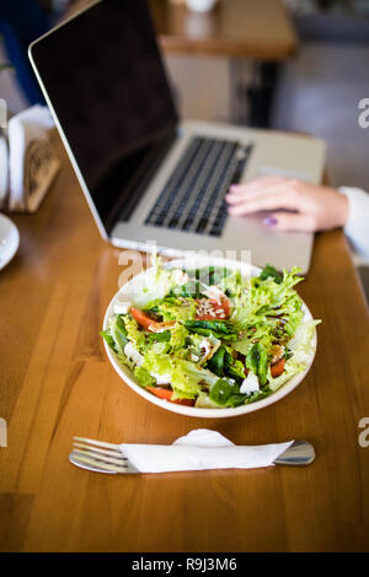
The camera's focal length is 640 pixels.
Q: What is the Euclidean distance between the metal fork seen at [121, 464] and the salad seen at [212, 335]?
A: Straight line: 13.5cm.
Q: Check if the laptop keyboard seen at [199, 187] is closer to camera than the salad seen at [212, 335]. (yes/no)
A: No.
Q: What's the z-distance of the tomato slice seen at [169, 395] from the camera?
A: That's 54.7cm.
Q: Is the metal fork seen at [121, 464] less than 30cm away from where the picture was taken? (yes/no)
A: No.
